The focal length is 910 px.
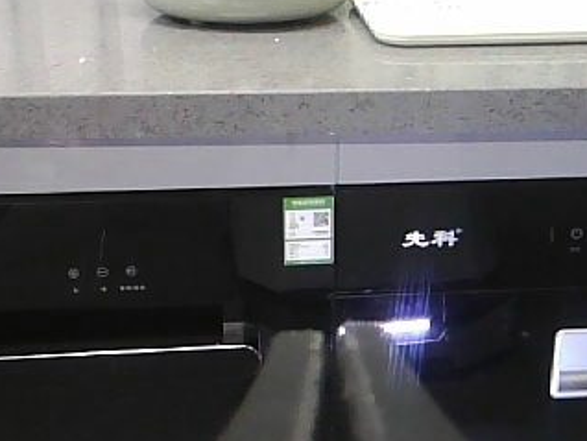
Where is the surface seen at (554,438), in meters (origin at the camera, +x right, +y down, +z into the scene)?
(0.260, 0.216, 0.921)

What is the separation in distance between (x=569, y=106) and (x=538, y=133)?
0.115 feet

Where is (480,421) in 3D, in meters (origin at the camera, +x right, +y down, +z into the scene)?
(0.184, 0.197, 0.907)

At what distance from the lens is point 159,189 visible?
787mm

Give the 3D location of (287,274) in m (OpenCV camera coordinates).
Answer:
(-0.006, 0.048, 0.831)

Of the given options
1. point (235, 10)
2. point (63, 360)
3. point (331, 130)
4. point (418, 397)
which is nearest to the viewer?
point (418, 397)

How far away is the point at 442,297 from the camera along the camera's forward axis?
851mm

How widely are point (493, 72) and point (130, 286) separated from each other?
0.375 m

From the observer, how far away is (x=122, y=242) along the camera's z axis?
2.645ft

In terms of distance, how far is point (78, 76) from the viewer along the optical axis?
79.0cm

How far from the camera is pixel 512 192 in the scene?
0.812 metres

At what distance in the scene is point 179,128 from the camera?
0.759 metres

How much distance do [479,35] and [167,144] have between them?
0.341 meters

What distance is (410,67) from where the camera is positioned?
82.1cm

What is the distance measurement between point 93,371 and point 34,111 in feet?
0.796

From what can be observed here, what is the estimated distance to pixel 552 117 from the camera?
0.770 meters

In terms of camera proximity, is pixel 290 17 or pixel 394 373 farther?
pixel 290 17

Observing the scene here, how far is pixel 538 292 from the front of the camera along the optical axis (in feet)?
2.805

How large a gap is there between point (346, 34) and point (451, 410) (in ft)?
1.292

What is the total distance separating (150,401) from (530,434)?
0.373m

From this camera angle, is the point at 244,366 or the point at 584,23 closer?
the point at 244,366

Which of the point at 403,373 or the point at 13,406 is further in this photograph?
the point at 13,406

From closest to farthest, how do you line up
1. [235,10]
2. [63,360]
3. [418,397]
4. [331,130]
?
[418,397]
[331,130]
[63,360]
[235,10]
